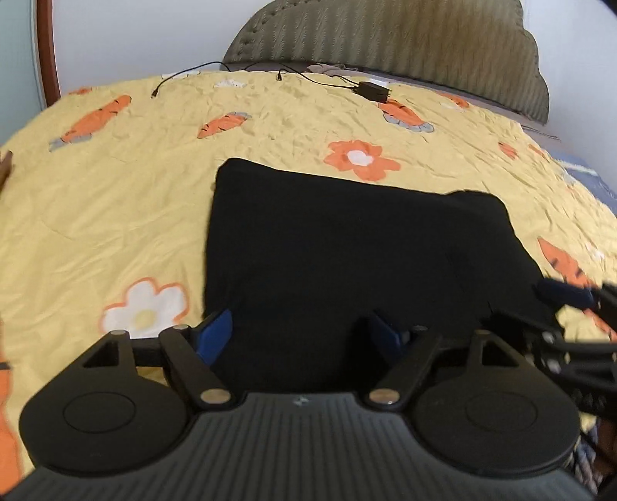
Could you estimate how far the black pants at (347,251) is from the camera in m? Number only. If it isn't there, say unknown. 0.187
How far back from the lens is point (333,242) in m? Number only. 0.189
Judging by depth only, is point (228,55) nearer to the viewer than the small black charger? True or false? If it isn't there, say unknown. false
Say the depth of point (308,225). (in m) Number only. 0.194
Which sits in front relative to the camera, the bed at (115,215) or point (174,173)? If it isn't there, say unknown. bed at (115,215)
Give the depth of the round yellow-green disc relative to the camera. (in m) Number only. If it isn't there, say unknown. unknown
